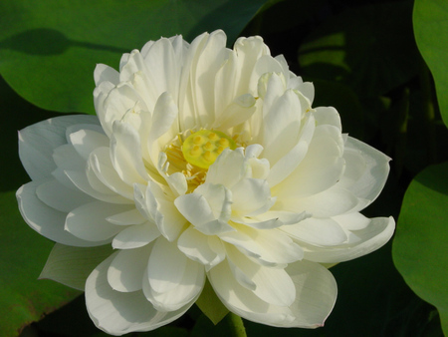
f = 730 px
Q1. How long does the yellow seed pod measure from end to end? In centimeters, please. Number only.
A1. 2.7

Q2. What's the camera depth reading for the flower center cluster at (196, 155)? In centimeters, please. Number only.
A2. 39.0

